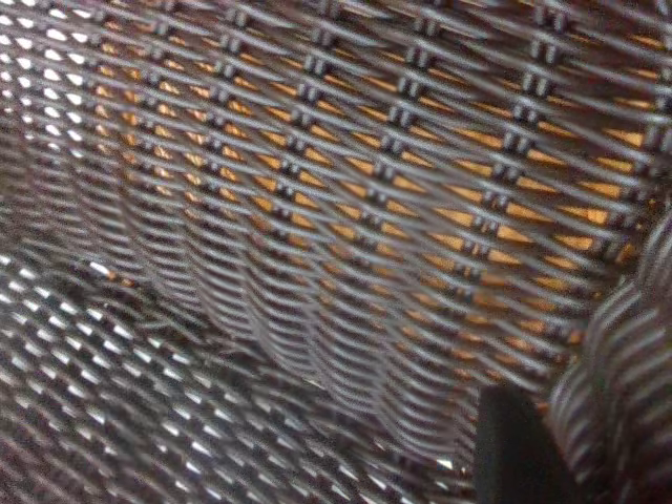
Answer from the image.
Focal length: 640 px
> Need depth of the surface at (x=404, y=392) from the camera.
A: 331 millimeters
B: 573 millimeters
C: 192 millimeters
C
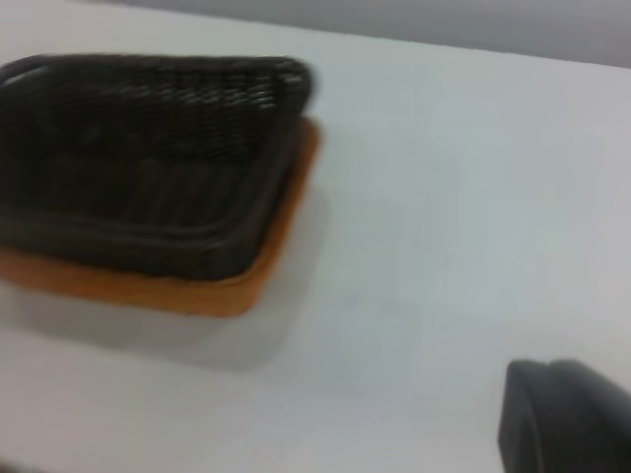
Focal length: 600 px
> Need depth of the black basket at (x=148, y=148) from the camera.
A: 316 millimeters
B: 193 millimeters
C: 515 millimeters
C
